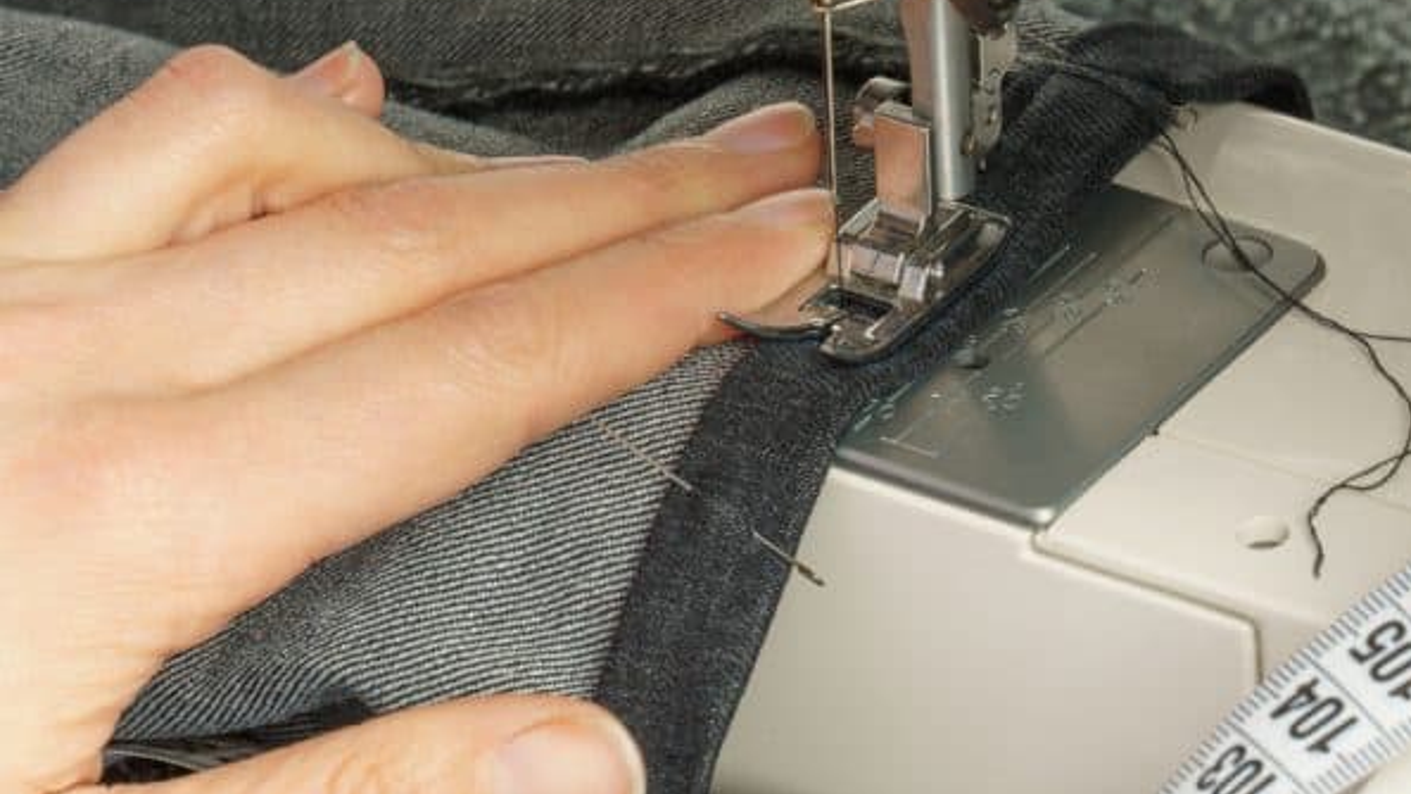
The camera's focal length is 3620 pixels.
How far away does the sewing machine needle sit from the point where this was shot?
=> 0.46 meters
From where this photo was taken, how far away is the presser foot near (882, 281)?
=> 0.46 meters
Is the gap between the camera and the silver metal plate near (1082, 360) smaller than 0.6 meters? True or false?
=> true
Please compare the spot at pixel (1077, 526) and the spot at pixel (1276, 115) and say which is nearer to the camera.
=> the spot at pixel (1077, 526)
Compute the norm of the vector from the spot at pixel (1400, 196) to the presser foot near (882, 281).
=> 0.07 meters
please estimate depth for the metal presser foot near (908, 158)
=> 0.46 meters
